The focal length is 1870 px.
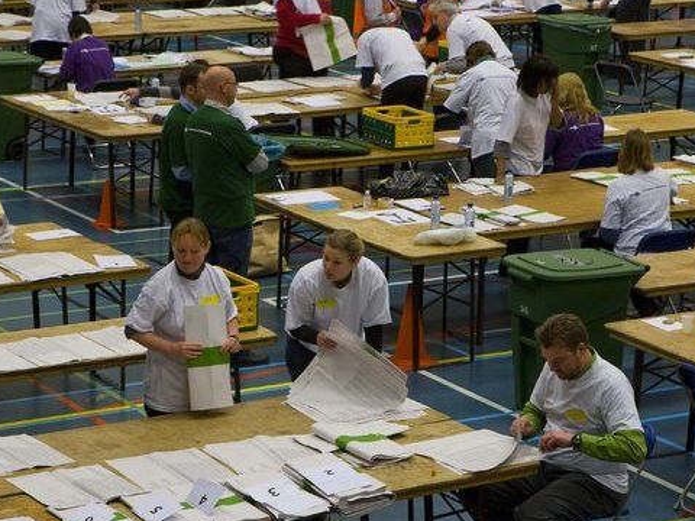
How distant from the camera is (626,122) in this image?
17.1 m

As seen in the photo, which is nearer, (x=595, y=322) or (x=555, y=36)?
(x=595, y=322)

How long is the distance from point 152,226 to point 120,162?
1.43 m

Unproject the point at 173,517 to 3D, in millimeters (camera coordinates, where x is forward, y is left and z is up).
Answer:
(8047, 751, -1107)

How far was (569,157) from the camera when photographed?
15602 mm

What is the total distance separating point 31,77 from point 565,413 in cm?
1046

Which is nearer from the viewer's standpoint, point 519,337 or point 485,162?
point 519,337

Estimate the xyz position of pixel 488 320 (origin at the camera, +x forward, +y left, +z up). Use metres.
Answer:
(14.16, -1.07, -0.45)

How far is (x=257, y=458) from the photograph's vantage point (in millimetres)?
8815

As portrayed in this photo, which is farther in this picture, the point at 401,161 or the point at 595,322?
the point at 401,161

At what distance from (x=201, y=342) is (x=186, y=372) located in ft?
0.71

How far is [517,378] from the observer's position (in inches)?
476

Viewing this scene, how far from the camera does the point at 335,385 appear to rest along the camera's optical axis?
961 centimetres

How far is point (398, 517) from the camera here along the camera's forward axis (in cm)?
1028

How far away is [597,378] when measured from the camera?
8954mm

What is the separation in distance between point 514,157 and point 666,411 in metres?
3.28

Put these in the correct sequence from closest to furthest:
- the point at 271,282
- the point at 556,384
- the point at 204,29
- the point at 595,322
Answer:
the point at 556,384, the point at 595,322, the point at 271,282, the point at 204,29

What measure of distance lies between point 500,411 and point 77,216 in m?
5.82

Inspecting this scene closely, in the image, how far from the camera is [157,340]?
9266 millimetres

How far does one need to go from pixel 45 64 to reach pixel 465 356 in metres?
7.47

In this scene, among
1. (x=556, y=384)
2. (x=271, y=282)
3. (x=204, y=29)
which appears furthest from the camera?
(x=204, y=29)

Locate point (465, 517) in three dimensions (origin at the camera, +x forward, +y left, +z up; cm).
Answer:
(1035, -65, -142)

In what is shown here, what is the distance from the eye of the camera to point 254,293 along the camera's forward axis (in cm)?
1108
